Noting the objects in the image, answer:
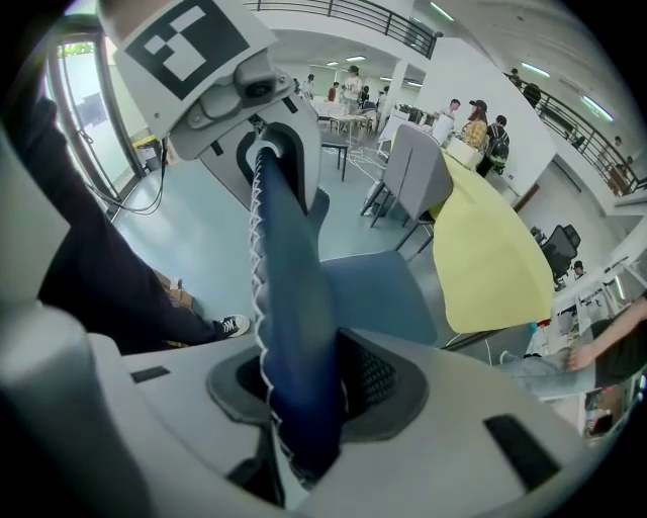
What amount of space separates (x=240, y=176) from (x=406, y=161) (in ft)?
2.733

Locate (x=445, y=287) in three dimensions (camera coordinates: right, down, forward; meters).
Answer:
(0.608, 0.174, 0.613)

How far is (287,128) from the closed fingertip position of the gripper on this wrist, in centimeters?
16.0

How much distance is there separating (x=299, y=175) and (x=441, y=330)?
4.391ft

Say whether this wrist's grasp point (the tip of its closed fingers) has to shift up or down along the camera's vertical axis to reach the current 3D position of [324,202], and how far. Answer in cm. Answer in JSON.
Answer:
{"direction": "up", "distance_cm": 11.7}

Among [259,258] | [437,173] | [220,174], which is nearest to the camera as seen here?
[259,258]

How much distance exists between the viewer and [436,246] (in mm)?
657

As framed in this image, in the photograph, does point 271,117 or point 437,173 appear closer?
point 271,117

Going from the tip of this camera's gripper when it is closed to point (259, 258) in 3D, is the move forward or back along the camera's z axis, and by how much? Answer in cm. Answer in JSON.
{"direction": "back", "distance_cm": 2.2}

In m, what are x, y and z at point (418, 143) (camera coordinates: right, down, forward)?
(0.436, -0.489, 0.527)

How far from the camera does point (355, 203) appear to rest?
1.472 meters

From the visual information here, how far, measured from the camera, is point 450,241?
565 millimetres

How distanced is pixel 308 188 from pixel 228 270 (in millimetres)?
1010

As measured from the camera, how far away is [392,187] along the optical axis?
85.3 cm

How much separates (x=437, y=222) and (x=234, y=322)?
1.164 metres

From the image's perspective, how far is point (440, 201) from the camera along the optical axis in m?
0.594

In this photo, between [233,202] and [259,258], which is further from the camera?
[233,202]

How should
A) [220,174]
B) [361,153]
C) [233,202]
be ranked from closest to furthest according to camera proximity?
1. [220,174]
2. [233,202]
3. [361,153]

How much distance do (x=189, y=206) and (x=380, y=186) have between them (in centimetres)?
179.9

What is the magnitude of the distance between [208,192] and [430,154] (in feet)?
6.292

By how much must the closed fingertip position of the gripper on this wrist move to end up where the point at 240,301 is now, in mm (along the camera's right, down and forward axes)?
(-479, 247, 725)

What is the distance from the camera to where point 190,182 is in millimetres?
1474

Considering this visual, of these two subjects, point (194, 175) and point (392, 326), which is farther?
point (194, 175)

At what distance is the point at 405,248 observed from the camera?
4.058 ft

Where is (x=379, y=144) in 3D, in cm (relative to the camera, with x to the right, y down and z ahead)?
(130.6, -239.9, 284.7)

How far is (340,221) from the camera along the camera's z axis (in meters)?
1.305

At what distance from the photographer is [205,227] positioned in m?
1.116
